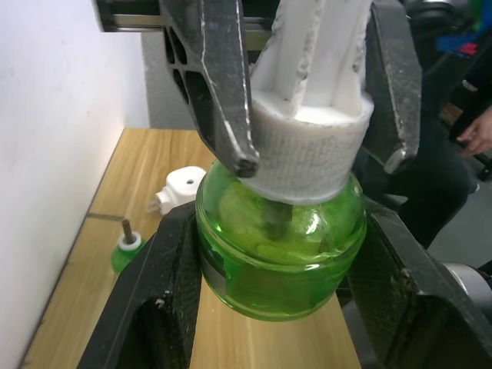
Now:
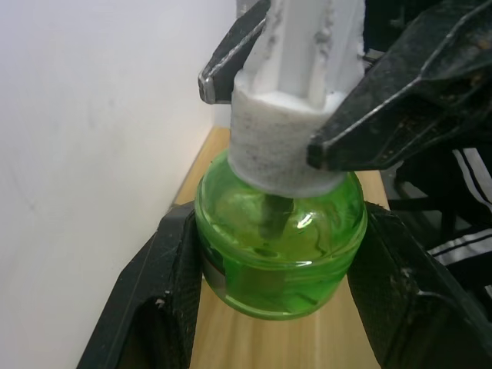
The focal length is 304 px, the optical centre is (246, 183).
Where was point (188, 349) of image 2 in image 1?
on the gripper
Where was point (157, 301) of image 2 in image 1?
on the gripper
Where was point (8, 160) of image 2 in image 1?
out of view
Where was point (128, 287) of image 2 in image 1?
on the gripper
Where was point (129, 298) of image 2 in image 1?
on the gripper
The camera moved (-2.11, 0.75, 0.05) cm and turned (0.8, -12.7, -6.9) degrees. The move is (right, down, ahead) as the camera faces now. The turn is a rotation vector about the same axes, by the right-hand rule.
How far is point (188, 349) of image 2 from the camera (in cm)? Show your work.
Match in image 1: it moves with the camera, so can't triangulate
Estimated depth ≈ 6.8 cm
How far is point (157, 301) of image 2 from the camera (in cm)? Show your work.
Match in image 1: it moves with the camera, so can't triangulate
Estimated depth ≈ 5.8 cm
